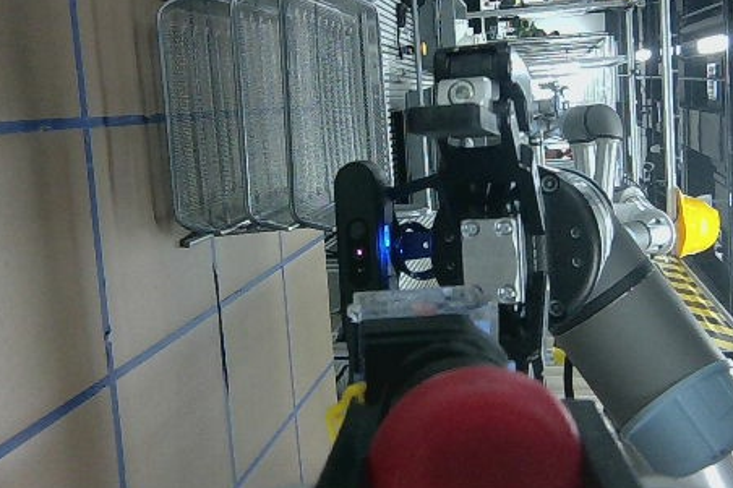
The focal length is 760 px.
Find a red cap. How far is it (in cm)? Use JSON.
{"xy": [474, 464], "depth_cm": 12.6}
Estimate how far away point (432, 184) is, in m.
0.278
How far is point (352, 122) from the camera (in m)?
0.948
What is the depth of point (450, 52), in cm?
25.3
